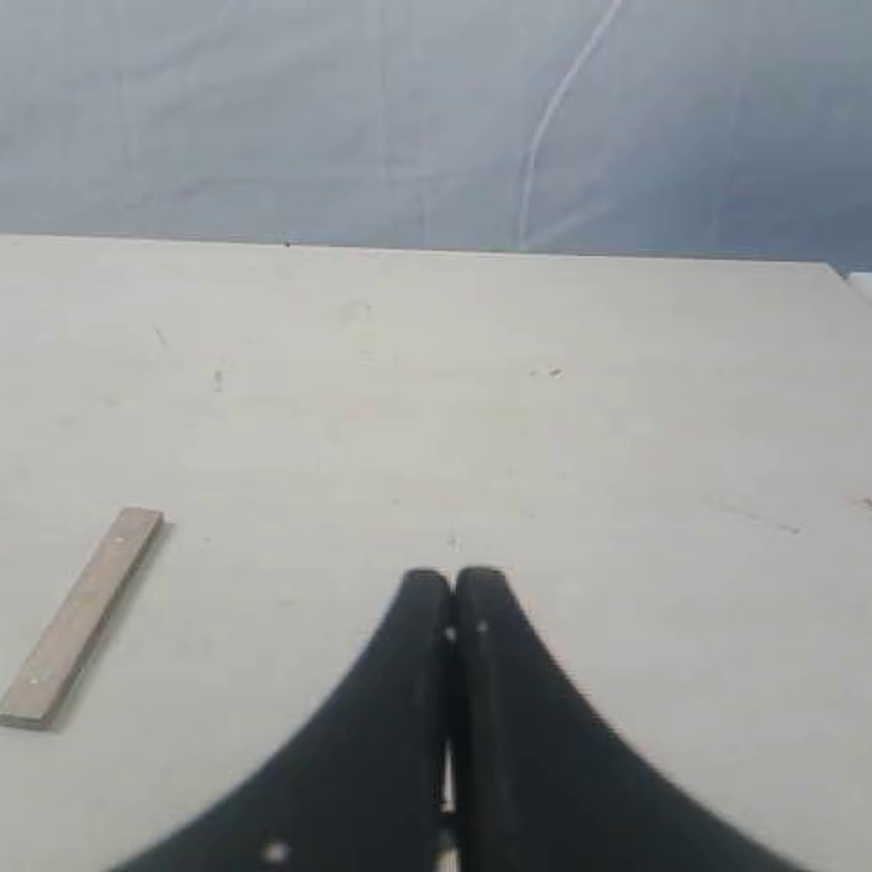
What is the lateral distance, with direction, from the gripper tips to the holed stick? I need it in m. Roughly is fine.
0.14 left
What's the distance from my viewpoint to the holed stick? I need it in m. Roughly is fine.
0.35
